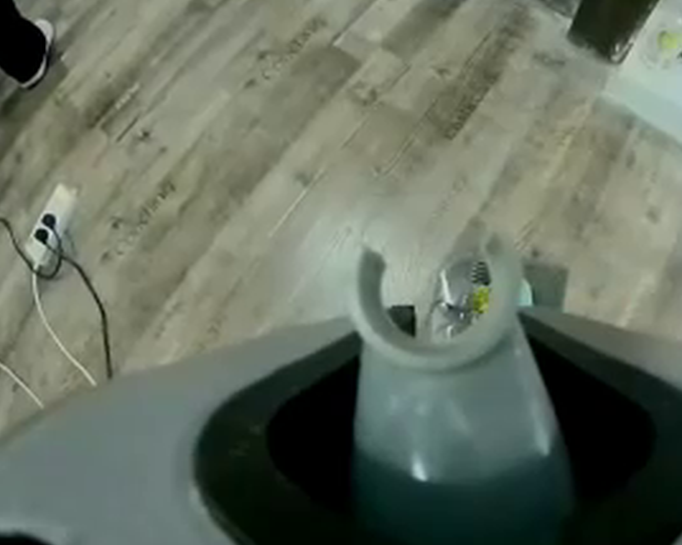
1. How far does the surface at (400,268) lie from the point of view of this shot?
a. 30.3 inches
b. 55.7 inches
a
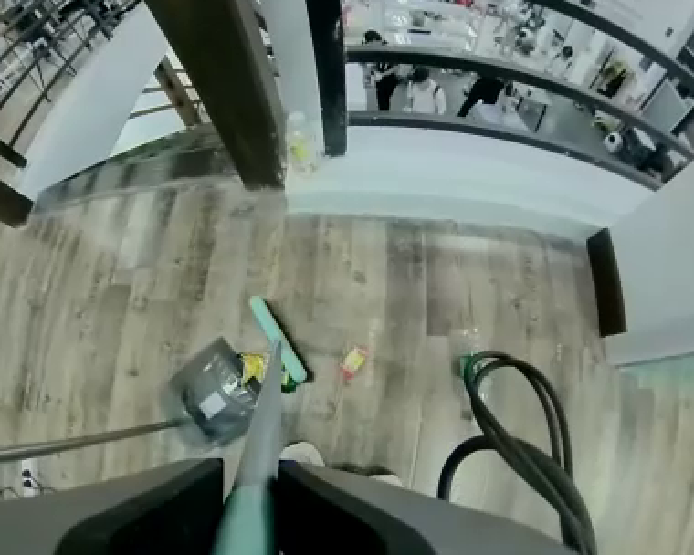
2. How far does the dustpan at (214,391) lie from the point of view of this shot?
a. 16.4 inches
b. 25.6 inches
b
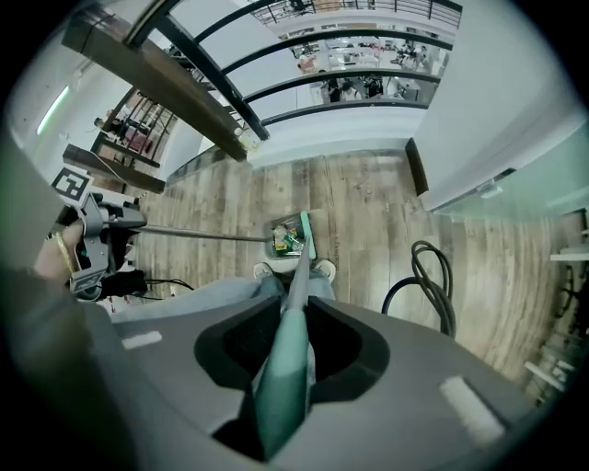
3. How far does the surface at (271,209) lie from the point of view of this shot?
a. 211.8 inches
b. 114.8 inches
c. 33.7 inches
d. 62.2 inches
c
